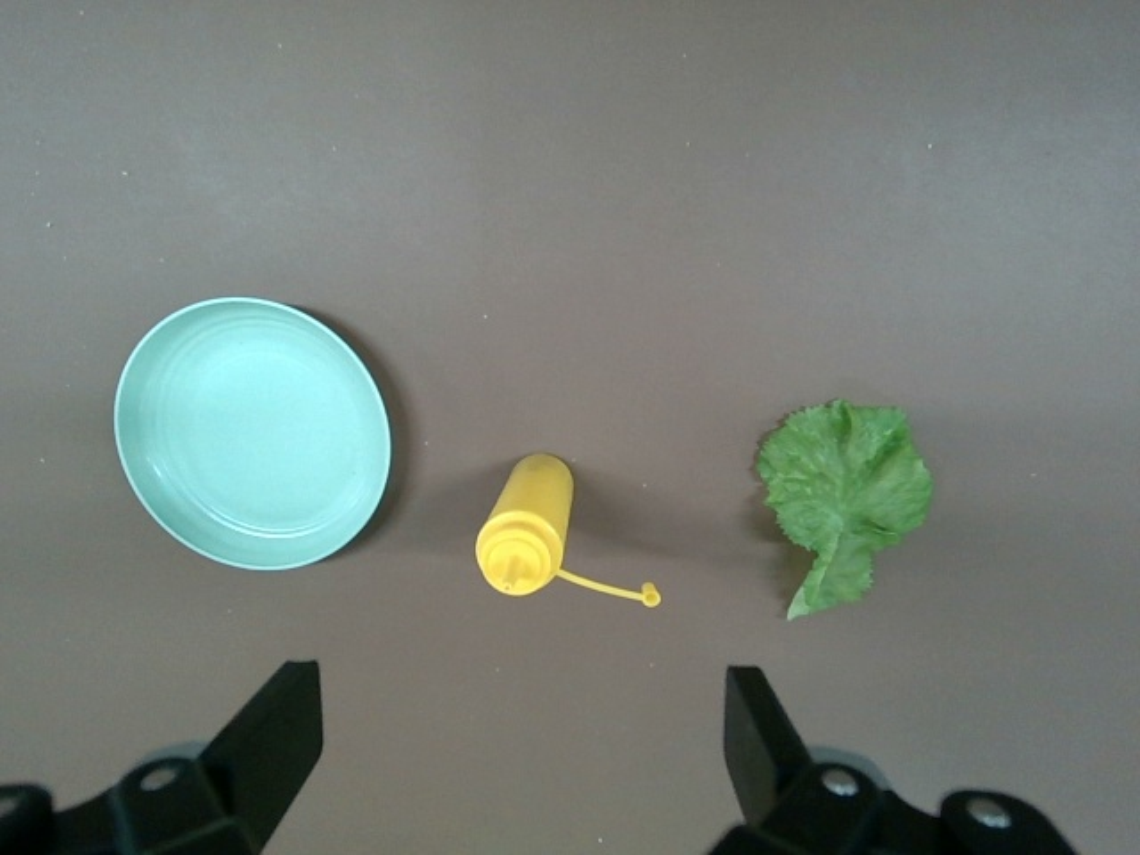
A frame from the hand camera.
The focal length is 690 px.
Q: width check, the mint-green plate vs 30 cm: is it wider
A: No
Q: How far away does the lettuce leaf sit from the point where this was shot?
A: Approx. 48.7 cm
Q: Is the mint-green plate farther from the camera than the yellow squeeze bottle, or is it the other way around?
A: The mint-green plate
